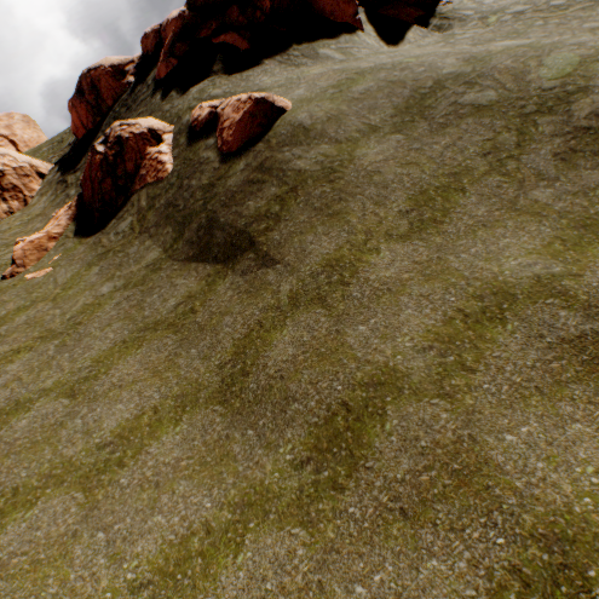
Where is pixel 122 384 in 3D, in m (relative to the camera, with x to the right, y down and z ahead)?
(-4.33, 2.08, 9.17)

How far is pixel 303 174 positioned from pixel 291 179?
0.40 metres

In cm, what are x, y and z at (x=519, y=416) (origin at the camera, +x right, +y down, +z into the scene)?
(336, 181, 600)

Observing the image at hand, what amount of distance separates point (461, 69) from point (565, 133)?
506 centimetres

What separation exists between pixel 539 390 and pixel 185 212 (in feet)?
38.8

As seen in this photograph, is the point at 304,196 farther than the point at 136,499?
Yes

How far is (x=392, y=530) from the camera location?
5320 millimetres

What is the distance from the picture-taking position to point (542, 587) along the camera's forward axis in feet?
14.5

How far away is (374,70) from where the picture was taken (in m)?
15.7

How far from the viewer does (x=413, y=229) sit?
32.6 ft

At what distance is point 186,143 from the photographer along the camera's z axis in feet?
54.6

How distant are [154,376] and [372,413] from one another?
17.8ft

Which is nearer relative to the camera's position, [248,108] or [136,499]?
[136,499]

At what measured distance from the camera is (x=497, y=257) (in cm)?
858

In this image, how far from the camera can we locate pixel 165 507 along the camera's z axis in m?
6.41

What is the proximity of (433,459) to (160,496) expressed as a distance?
185 inches

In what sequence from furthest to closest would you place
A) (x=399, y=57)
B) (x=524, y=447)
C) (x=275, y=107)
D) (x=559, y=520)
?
(x=399, y=57) → (x=275, y=107) → (x=524, y=447) → (x=559, y=520)

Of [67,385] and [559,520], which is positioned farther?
[67,385]

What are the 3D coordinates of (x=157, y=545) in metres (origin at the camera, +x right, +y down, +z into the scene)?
(-2.27, 3.94, 5.88)

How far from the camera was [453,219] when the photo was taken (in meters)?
9.89

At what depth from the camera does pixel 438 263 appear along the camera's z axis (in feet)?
29.2

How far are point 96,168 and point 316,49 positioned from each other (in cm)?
1224

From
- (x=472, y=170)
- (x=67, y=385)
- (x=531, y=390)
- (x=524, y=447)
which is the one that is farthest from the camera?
(x=472, y=170)
